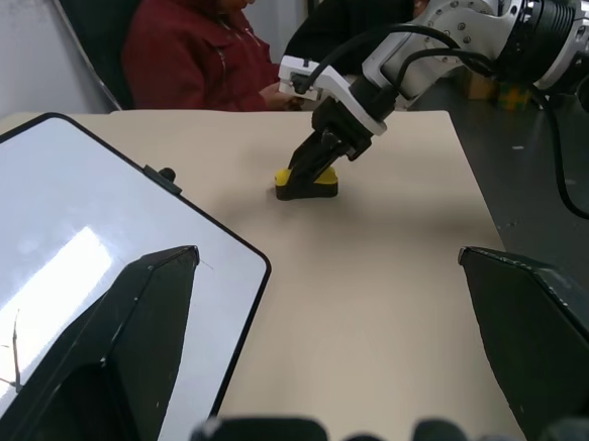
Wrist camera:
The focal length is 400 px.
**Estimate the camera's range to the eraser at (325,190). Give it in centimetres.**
43.4 centimetres, roughly.

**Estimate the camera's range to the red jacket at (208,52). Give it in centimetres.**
93.6 centimetres, roughly.

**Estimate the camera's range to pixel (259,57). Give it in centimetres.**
113.3 centimetres, roughly.

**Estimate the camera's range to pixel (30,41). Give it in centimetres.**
80.6 centimetres, roughly.

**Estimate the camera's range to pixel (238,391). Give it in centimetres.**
25.3 centimetres, roughly.

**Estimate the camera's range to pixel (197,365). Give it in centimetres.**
23.6 centimetres, roughly.

